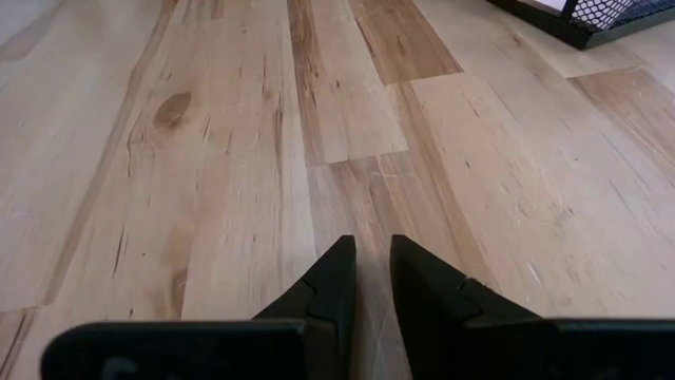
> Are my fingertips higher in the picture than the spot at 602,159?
No.
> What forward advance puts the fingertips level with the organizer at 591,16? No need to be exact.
About 4 inches along the axis.
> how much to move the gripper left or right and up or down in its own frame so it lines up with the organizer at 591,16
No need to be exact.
Go 5 inches to the right and 3 inches up.
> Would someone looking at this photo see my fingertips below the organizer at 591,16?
Yes.
